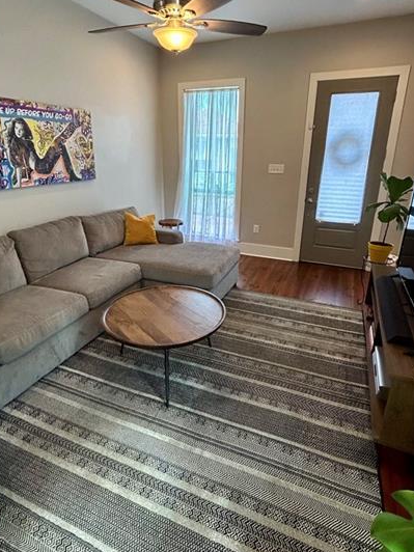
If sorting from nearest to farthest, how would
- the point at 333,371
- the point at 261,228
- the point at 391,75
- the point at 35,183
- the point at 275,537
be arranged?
the point at 275,537 → the point at 333,371 → the point at 35,183 → the point at 391,75 → the point at 261,228

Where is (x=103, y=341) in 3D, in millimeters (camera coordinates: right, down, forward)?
(-824, 510, 2611)

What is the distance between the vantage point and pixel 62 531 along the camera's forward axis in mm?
1375

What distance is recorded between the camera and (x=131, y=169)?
4110 mm

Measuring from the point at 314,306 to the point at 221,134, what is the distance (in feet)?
8.50

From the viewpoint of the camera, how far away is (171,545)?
1335mm

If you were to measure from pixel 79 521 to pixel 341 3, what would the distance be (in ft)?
13.9

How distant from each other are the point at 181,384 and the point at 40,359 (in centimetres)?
92

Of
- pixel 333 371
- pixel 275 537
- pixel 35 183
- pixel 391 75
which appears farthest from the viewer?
pixel 391 75

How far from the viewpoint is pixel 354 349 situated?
2540 millimetres

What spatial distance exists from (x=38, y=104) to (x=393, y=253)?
4032mm

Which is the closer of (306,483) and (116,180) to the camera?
(306,483)

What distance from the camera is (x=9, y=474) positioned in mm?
1589

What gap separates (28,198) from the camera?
282 centimetres

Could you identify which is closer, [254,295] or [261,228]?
[254,295]

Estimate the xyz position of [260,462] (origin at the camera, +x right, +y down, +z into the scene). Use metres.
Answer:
(0.27, 0.91, 1.67)

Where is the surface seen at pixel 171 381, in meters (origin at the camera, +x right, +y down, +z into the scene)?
(-0.23, 0.68, 2.19)

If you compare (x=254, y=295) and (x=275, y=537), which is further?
(x=254, y=295)

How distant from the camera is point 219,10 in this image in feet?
10.3

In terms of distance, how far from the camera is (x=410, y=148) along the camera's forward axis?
350cm

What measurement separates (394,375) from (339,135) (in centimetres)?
311

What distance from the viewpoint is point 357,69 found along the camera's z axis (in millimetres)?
3438

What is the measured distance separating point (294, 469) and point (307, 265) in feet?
9.79
